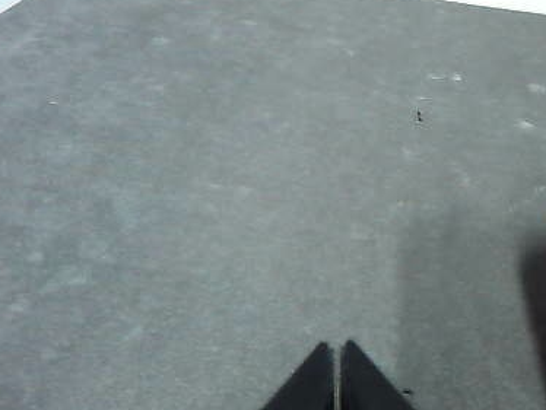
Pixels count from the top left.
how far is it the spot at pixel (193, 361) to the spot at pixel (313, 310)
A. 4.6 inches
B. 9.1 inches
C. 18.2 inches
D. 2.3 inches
D
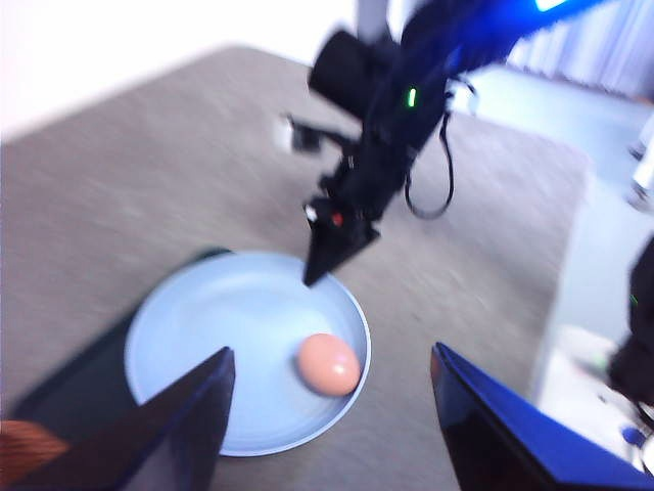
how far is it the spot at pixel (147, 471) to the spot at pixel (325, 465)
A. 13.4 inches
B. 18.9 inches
A
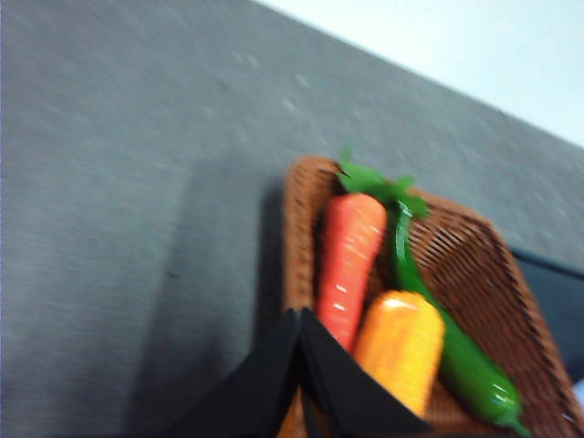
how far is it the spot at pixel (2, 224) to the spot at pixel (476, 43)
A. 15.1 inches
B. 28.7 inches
B
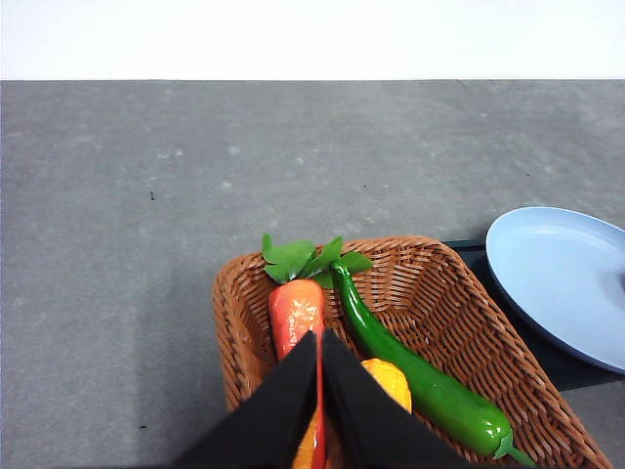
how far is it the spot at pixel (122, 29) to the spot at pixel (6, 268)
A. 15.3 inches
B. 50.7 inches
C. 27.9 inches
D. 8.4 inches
A
